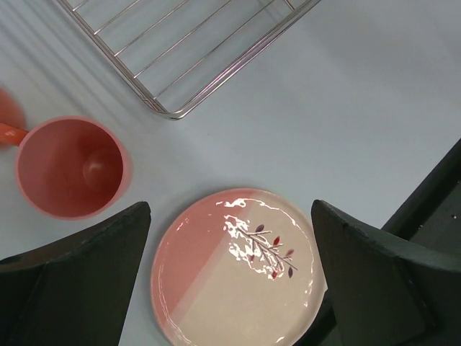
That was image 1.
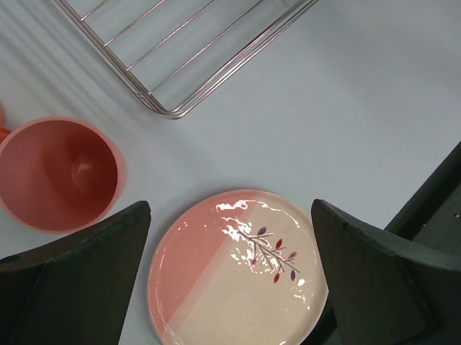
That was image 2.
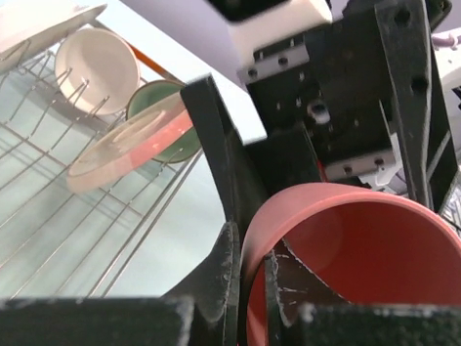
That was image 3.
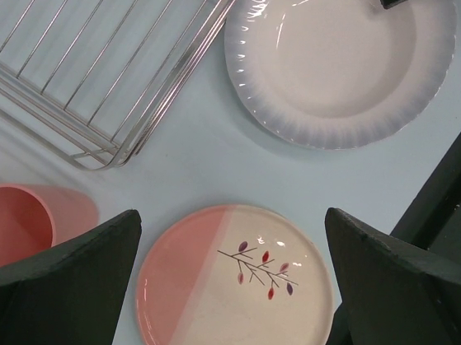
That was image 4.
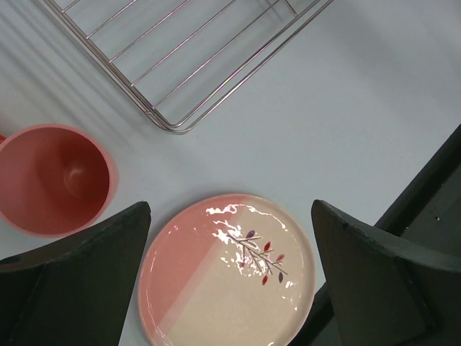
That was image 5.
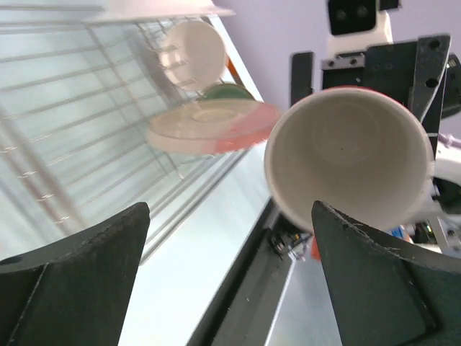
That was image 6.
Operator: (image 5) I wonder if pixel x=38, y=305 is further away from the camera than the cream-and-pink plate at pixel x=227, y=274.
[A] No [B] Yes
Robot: A
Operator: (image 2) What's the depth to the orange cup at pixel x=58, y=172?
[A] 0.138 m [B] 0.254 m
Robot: B
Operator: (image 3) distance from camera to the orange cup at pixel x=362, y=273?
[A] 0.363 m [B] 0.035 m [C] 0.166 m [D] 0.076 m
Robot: C
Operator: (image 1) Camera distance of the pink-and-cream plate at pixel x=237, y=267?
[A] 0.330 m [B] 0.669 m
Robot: A
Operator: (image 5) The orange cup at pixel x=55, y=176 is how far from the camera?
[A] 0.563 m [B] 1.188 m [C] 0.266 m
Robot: C
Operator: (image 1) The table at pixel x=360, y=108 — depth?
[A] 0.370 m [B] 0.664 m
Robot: A
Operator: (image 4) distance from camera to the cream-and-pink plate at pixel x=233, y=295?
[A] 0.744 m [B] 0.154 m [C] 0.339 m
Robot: C
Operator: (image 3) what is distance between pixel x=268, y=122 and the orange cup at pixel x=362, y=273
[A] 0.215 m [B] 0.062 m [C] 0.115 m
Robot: C
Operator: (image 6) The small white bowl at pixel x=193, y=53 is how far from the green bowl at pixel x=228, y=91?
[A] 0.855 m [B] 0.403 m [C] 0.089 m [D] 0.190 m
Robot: C
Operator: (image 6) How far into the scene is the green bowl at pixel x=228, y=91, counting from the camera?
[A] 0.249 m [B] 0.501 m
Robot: B
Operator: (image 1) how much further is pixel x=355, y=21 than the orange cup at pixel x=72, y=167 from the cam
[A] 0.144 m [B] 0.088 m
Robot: B
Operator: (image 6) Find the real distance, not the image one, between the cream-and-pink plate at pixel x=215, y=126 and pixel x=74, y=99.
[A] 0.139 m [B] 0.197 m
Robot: B
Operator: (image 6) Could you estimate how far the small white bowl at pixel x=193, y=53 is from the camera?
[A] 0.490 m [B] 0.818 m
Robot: A
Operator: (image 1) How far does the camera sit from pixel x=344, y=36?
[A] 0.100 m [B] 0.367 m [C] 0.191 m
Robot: B
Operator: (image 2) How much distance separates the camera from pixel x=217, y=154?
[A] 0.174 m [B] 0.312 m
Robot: B
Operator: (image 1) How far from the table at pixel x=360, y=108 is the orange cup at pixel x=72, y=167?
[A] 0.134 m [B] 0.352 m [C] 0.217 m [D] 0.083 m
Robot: B
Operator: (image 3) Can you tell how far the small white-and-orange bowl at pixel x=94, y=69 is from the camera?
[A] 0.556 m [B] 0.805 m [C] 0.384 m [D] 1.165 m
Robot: A
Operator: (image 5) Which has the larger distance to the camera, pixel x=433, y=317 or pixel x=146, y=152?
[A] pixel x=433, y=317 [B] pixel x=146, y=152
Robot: B
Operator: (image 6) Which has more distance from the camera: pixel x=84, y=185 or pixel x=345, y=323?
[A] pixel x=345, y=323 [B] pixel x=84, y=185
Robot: B
